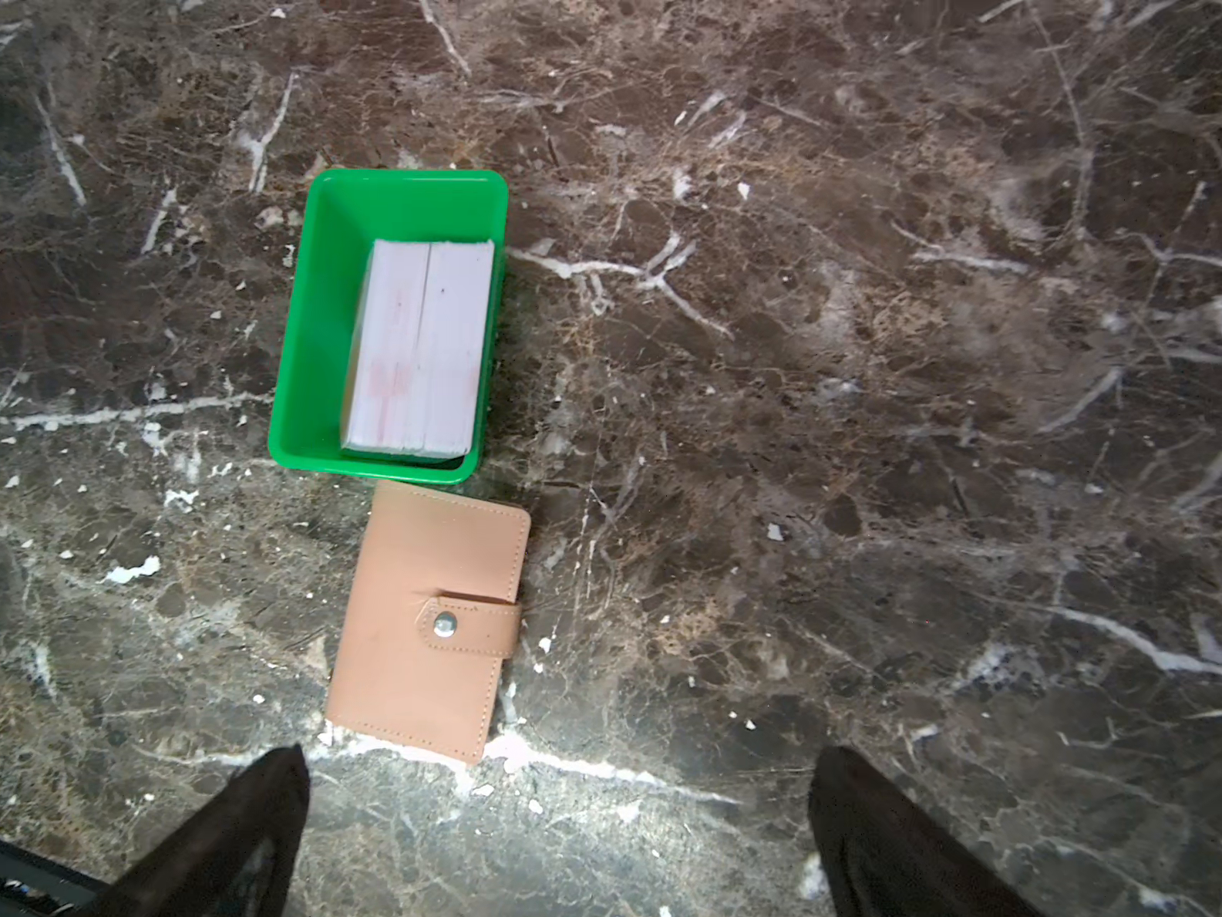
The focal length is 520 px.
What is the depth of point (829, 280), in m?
0.248
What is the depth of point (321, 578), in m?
0.261
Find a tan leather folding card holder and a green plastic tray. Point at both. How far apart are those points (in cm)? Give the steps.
Tan leather folding card holder: at (429, 638), depth: about 22.6 cm
Green plastic tray: at (362, 203), depth: about 24.6 cm
Offset in the image plane: about 18.9 cm
Depth offset = 24.6 - 22.6 = 2.0 cm
Distance = sqrt(offset in the image plane^2 + depth offset^2) = sqrt(18.9^2 + 2.0^2) = 19.0 cm
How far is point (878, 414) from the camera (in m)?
0.237
